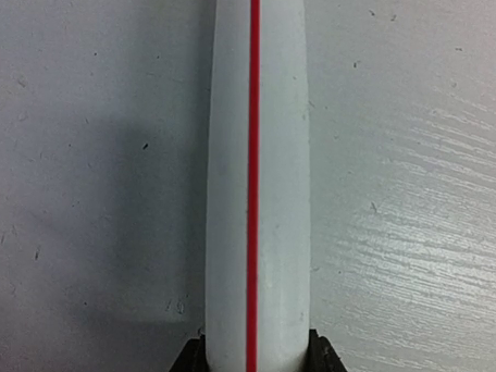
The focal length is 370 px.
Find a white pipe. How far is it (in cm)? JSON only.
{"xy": [282, 333], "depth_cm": 8.8}
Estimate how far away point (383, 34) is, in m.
0.115
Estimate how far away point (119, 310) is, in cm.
10.4
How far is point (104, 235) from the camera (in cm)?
10.9
